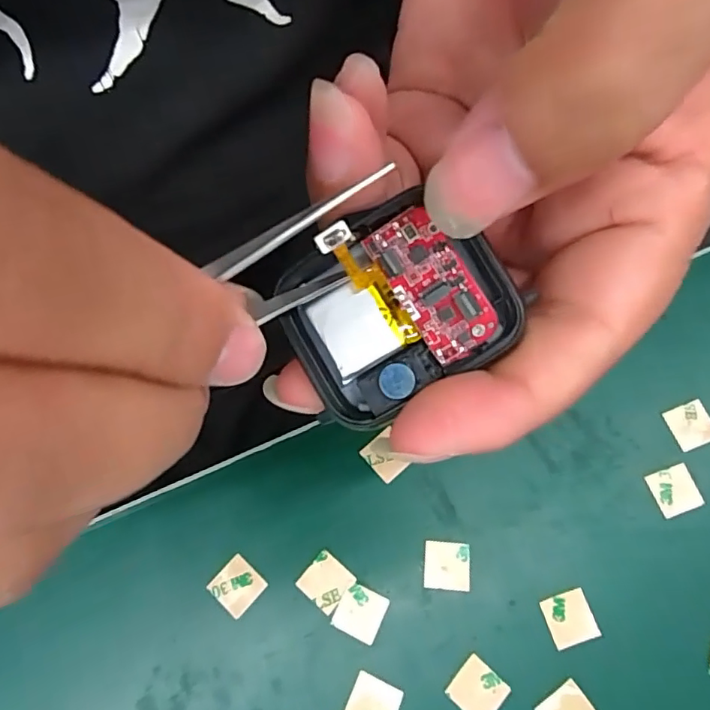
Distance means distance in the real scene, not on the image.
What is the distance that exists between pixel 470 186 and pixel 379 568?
0.14 metres

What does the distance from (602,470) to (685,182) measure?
0.12 metres

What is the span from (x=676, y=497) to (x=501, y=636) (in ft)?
0.26

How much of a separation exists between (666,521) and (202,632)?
163 mm

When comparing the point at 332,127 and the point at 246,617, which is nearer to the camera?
the point at 332,127

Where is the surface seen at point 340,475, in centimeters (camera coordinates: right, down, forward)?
(-0.5, 4.4, 19.2)

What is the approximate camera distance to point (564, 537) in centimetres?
18.3

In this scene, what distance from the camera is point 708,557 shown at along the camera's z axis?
180 mm

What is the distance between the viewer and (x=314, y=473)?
0.19m

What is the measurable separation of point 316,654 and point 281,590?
0.91 inches

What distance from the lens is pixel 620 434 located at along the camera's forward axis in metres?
0.20

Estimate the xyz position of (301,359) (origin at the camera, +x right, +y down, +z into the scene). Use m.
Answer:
(-0.011, 0.001, 0.111)

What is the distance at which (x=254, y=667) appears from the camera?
17.2 cm

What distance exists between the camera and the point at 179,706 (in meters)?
0.17

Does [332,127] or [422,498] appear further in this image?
[422,498]

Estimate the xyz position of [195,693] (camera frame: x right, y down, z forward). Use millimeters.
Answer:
(-52, 110, 170)

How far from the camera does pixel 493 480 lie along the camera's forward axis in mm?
189

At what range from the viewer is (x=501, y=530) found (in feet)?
0.60

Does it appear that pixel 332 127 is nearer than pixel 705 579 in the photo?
Yes

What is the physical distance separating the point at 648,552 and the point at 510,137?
15.8 centimetres

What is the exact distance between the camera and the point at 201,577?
18.2 centimetres
